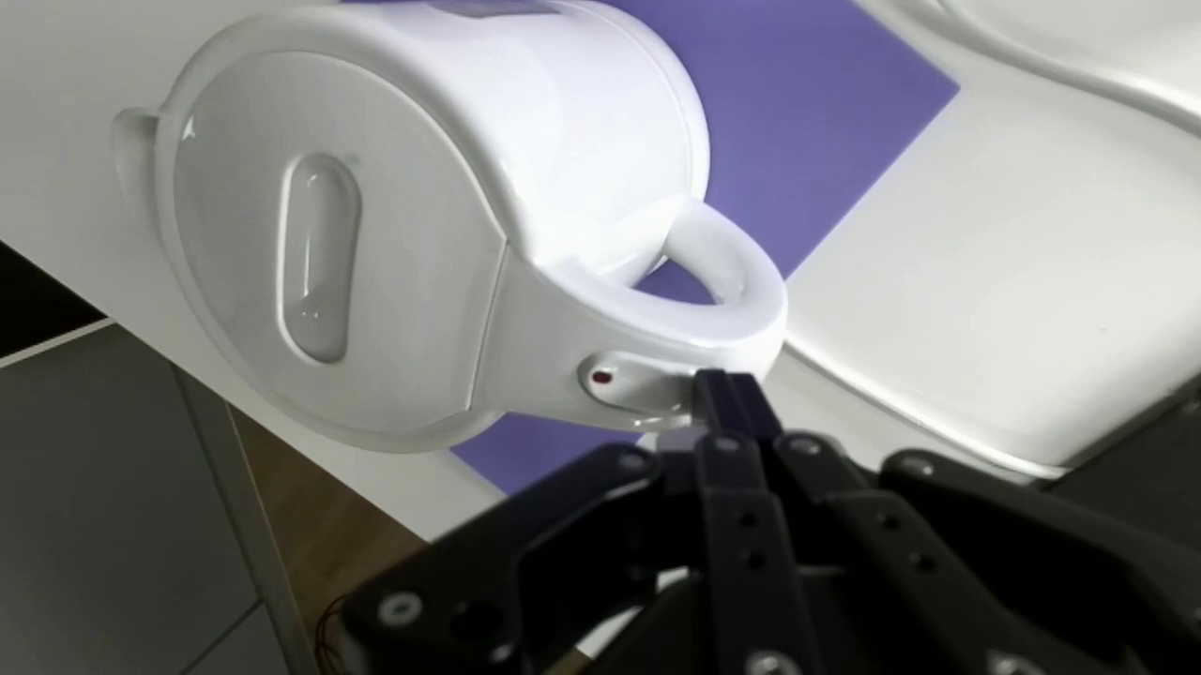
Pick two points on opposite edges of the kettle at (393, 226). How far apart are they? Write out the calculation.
Real size: about 19.0 cm
Endpoints: (162, 246), (700, 200)
Size in pixels = sqrt((700 - 162)^2 + (246 - 200)^2) = 540 px
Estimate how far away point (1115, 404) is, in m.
0.299
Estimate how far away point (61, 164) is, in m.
0.454
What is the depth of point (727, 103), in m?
0.303
